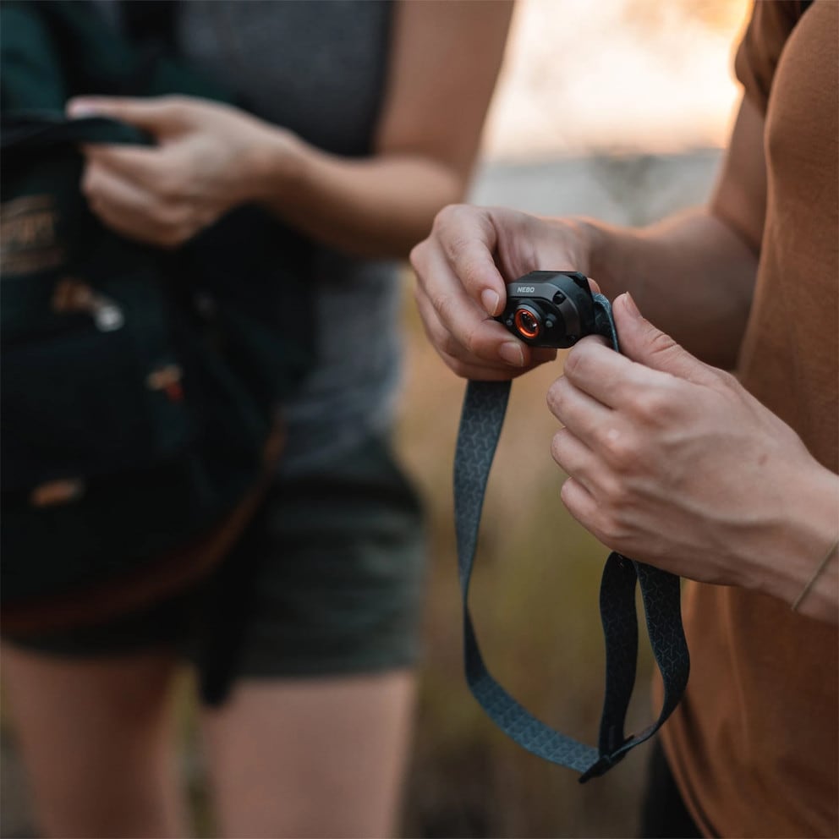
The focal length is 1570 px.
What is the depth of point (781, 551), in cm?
81.0
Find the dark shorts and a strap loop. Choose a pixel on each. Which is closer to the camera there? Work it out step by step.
Dark shorts: at (294, 584), depth ≈ 130.4 cm
Strap loop: at (610, 602), depth ≈ 91.1 cm
Compare the depths: 91.1 < 130.4
Closer to the camera: strap loop
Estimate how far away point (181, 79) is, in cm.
123.9
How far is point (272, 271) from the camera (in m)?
1.290
